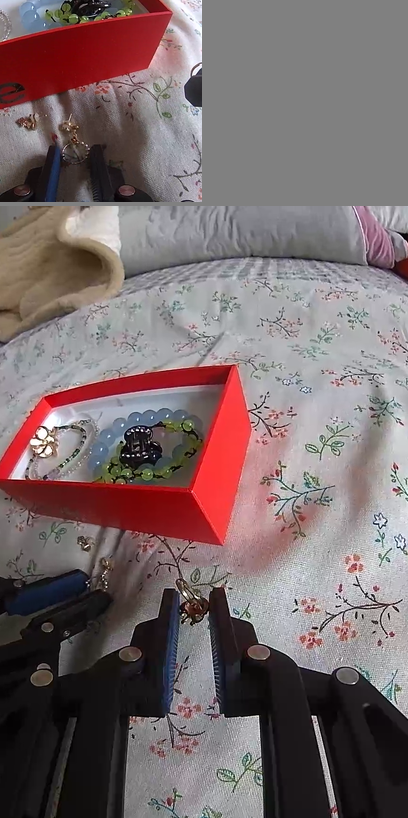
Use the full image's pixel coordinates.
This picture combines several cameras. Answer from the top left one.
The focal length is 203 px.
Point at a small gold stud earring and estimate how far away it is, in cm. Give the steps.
Position in the image: (29, 122)
Opposite edges: (20, 126), (39, 119)
Apparent size = sqrt((39 - 20)^2 + (126 - 119)^2) = 20 px
True size: about 1.3 cm
Depth = focal length * true size / apparent size = 203 * 1.3 / 20 = 13.2 cm
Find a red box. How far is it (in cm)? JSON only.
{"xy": [33, 65], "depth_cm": 10.8}
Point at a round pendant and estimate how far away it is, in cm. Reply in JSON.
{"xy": [73, 145], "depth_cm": 12.3}
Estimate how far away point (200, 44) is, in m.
0.177
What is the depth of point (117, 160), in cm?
11.7
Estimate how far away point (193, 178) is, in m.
0.105
